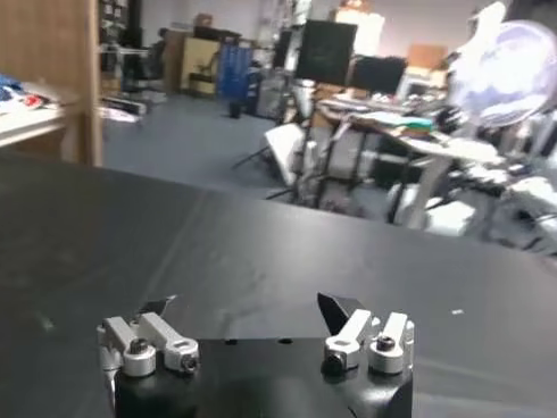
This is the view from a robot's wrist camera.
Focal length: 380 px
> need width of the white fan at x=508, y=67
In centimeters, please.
I'd put it at 28.0 cm.
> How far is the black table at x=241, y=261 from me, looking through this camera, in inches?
Maybe 18.5 in.
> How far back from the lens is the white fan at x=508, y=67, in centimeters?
About 130.8 cm.
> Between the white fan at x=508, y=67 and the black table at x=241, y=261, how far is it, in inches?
They're about 55.2 in apart.
